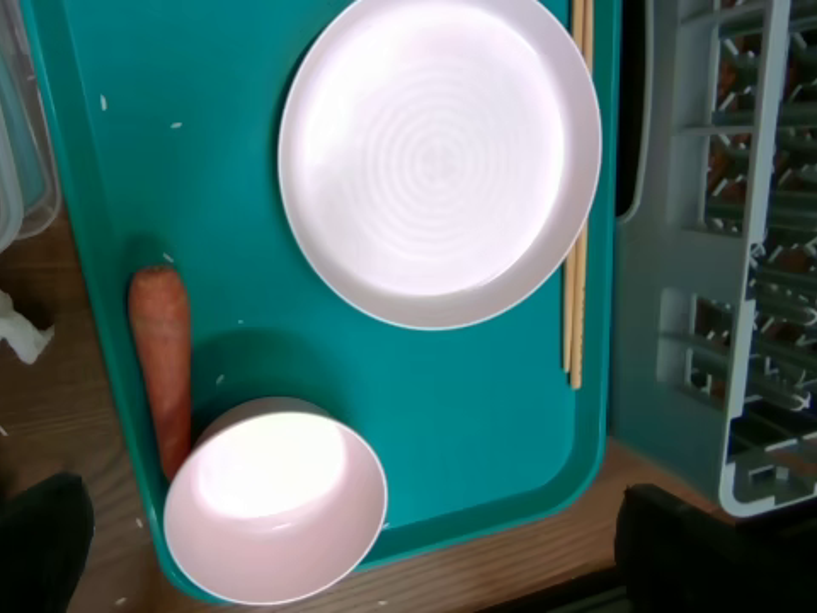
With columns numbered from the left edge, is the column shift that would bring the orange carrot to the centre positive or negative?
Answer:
positive
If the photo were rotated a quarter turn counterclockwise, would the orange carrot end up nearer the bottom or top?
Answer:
bottom
